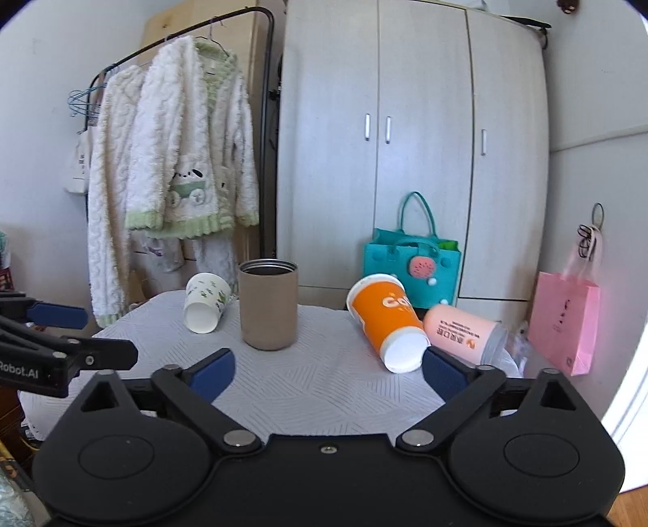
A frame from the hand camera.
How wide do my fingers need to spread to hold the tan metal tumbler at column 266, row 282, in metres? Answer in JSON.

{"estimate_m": 0.07}

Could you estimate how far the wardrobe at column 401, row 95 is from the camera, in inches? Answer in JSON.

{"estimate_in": 35}

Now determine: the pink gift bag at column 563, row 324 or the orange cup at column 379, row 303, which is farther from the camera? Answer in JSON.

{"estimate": "pink gift bag"}

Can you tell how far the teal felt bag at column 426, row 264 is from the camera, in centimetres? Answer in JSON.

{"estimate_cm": 85}

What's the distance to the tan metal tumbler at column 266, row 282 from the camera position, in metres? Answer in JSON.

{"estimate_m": 0.34}

